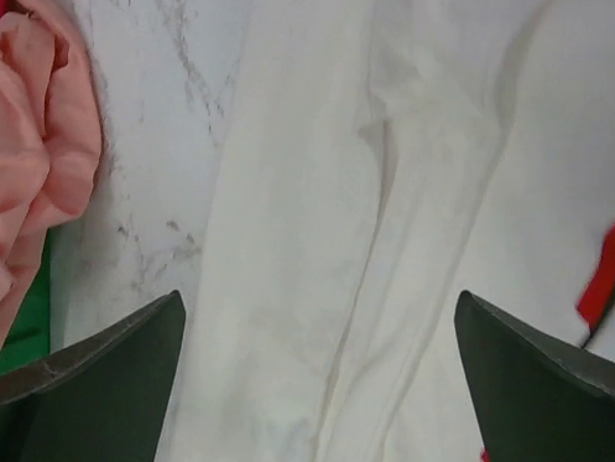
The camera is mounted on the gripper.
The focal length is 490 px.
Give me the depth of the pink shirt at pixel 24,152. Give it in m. It's about 0.372 m away.
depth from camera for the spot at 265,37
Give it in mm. About 286 mm.
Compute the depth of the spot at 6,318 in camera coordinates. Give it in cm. I'd say 43.6 cm.
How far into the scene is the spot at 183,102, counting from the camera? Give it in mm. Approximately 335 mm.
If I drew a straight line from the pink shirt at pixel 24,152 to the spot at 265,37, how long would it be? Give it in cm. ~21.6 cm
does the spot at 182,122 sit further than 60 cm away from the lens Nope.
